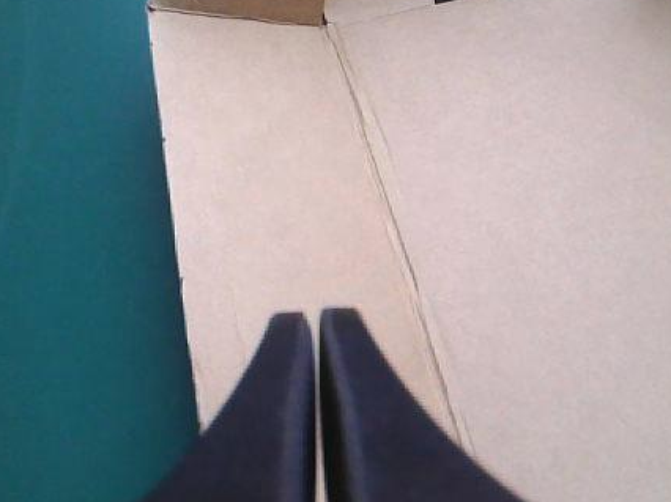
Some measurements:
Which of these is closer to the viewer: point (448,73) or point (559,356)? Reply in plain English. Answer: Weighing point (448,73) against point (559,356) for camera distance, the nearer is point (559,356).
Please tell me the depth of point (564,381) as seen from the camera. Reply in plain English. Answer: Point (564,381) is at a depth of 31.1 cm.
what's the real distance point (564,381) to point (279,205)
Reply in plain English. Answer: The estimated distance from point (279,205) to point (564,381) is 13.2 cm.
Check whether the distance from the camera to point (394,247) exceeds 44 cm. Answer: no
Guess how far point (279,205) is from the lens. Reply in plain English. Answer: Seen from the camera, point (279,205) lies at a depth of 33.2 cm.
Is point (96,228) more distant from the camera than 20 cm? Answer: yes
